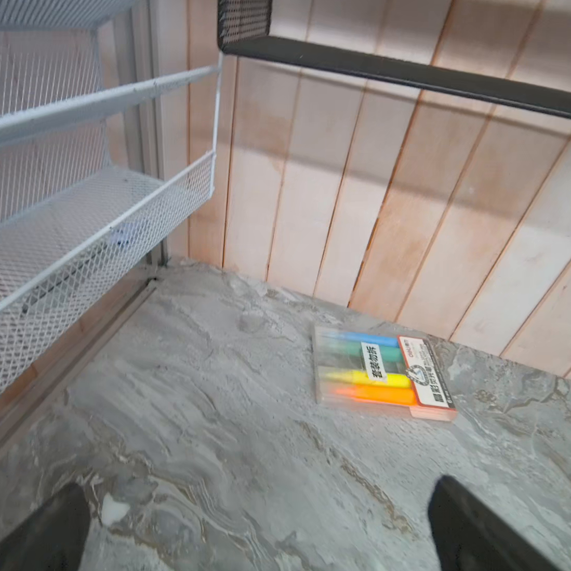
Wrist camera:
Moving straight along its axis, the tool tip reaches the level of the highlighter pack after 8.7 inches.
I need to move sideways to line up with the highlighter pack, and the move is 4.7 inches to the right.
